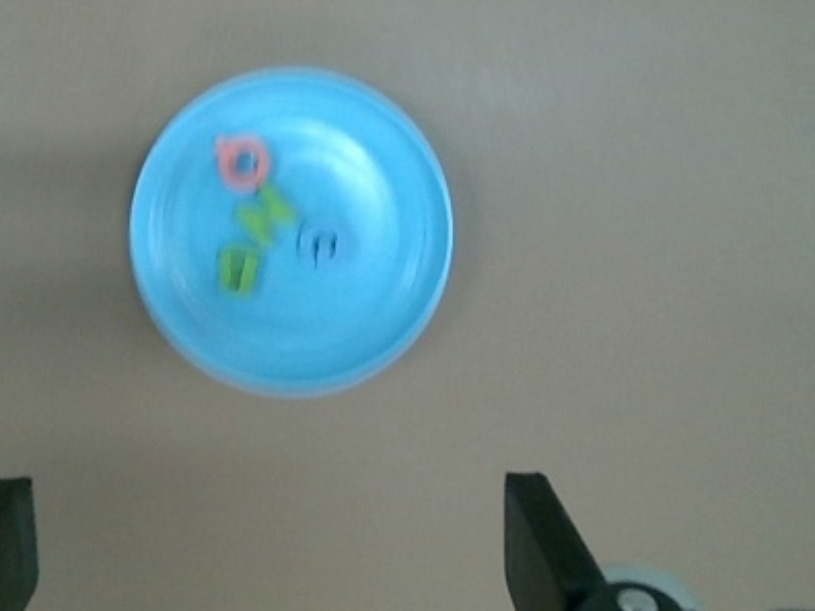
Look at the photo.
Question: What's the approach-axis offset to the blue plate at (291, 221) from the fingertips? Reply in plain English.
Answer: Moving straight along its axis, the tool tip reaches the level of the blue plate at (291, 221) after 0.346 m.

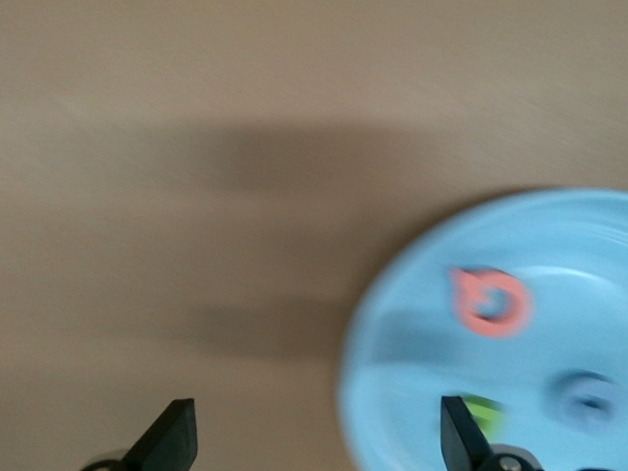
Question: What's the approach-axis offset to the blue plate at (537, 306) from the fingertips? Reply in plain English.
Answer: Moving straight along its axis, the tool tip reaches the level of the blue plate at (537, 306) after 0.037 m.

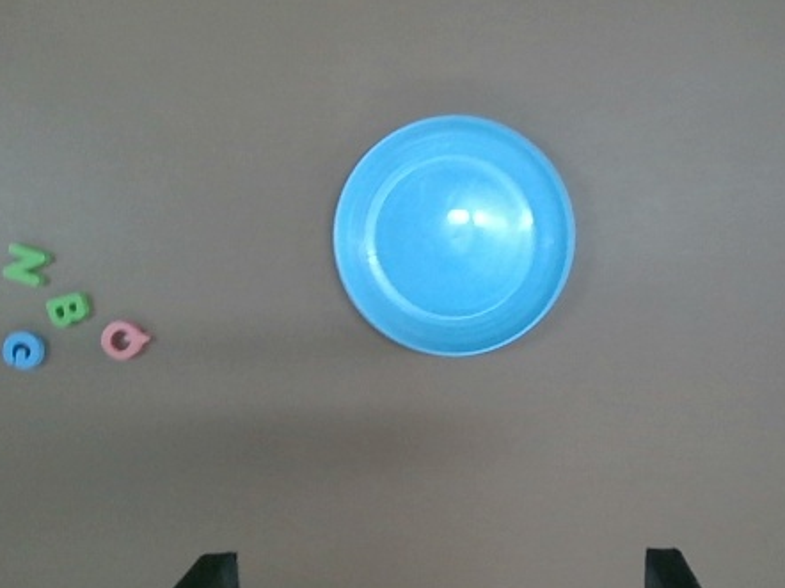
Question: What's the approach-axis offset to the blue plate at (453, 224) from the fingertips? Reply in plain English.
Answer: Moving straight along its axis, the tool tip reaches the level of the blue plate at (453, 224) after 0.435 m.

